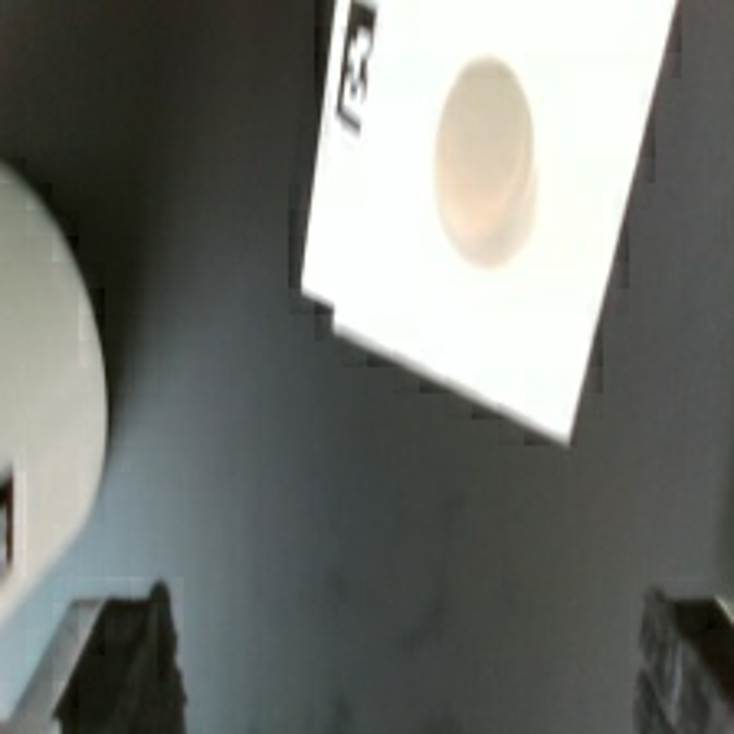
The point at x=591, y=411 lies at roughly 18.6 cm from the camera.
The z-distance from the camera to the point at x=676, y=326 is 17.9 cm.
The distance from the camera to the point at x=365, y=568 is 20.4 cm.
